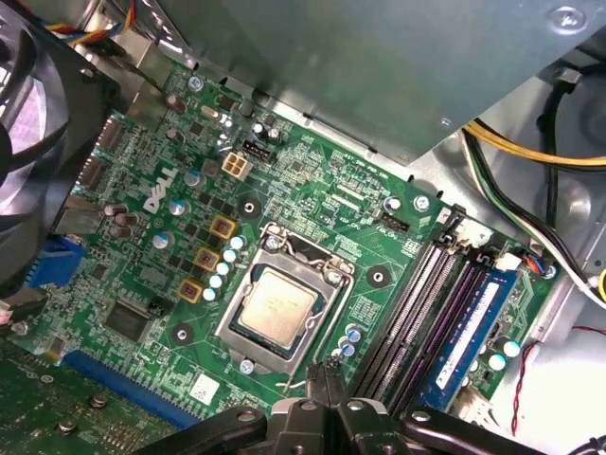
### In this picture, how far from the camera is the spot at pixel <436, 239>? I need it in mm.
Around 179 mm

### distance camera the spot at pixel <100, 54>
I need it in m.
Around 0.163 m

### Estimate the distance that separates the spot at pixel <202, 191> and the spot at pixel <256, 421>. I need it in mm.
Around 128 mm

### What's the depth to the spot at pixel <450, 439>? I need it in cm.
Around 9.3 cm

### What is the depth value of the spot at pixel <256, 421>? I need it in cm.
Around 9.8 cm

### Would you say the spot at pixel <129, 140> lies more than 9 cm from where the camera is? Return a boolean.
True

